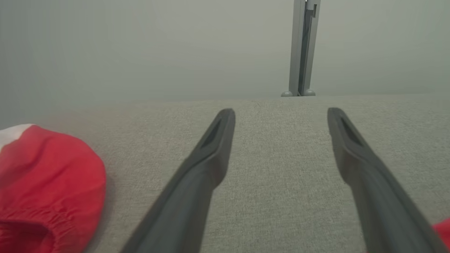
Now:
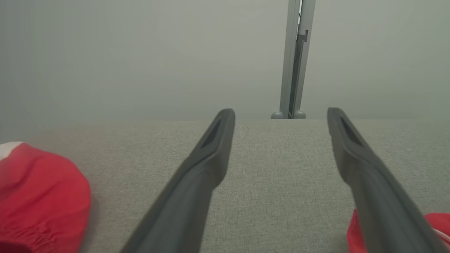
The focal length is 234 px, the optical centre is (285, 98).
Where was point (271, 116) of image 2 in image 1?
[281, 95]
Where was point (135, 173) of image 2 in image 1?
[148, 152]
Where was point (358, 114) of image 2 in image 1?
[369, 92]
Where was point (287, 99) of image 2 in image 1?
[296, 80]
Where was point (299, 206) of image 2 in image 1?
[319, 180]
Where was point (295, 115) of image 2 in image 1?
[304, 94]
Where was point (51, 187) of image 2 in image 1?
[65, 166]
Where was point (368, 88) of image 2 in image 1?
[379, 64]
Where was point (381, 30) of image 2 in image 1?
[393, 2]
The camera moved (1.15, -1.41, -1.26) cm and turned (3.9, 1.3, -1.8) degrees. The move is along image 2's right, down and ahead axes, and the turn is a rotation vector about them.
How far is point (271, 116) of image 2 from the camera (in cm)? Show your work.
Same point in image 1: (281, 95)
Lens distortion: small
Without the rotation = (281, 95) rotated by (-3.9, -1.3, 1.8) degrees = (276, 111)
Shift in x = 276 − 271 = 5 px, too small to triangulate
Depth by eye ≈ 74.4 cm
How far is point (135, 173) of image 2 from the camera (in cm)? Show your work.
Same point in image 1: (148, 152)
Lens distortion: small
Without the rotation = (148, 152) rotated by (-3.9, -1.3, 1.8) degrees = (136, 165)
Shift in y = 165 − 173 = -8 px, too small to triangulate
Depth by eye ≈ 27.7 cm
